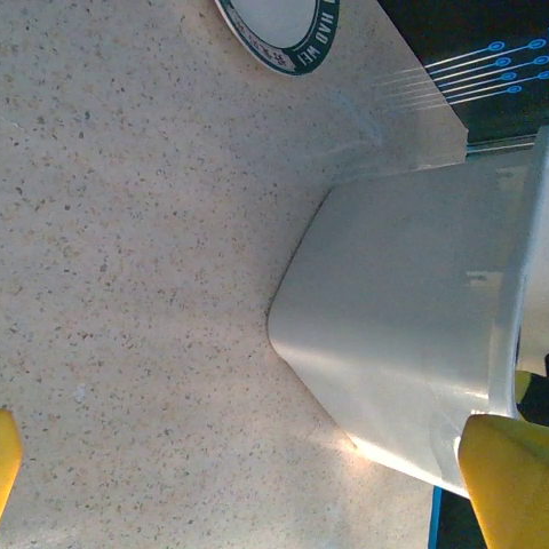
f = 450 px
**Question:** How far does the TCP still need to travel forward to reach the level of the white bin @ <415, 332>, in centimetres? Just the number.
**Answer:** 15.9

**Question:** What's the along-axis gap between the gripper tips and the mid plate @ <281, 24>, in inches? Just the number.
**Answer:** 13.5

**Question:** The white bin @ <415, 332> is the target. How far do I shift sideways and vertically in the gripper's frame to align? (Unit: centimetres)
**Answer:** right 10.8, then down 8.1

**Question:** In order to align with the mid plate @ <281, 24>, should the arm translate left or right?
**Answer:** right

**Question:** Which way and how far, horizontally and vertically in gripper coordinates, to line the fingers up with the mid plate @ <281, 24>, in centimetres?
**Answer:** right 3.4, then up 9.0

